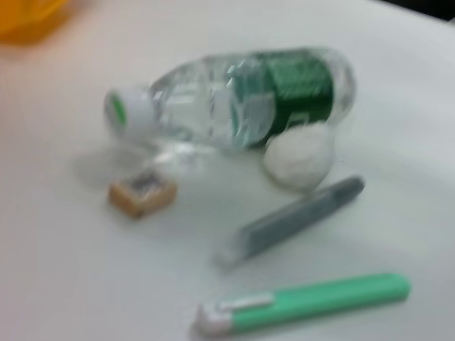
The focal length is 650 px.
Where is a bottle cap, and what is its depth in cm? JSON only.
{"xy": [130, 113], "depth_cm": 36.3}
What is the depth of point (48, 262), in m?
0.312
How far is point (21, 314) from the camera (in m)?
0.284
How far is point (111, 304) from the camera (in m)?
0.302
